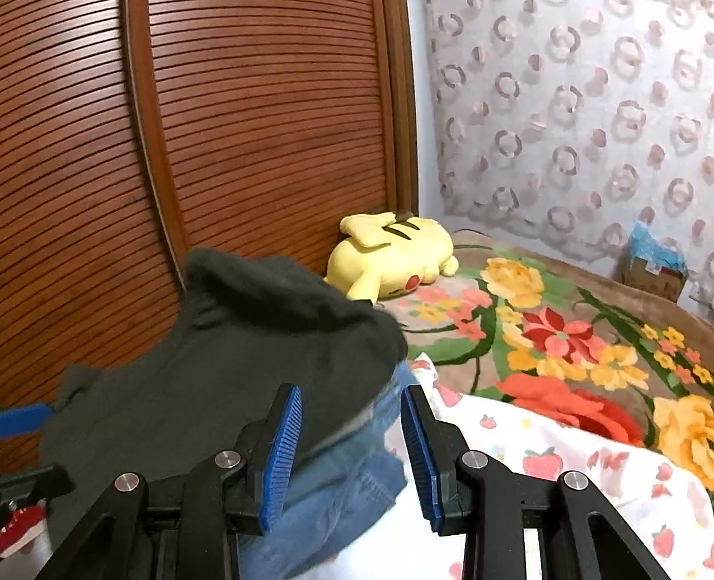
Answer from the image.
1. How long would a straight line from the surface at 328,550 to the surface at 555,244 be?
1.775 m
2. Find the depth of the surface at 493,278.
0.952 m
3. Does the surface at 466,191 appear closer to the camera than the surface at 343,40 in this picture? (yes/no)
no
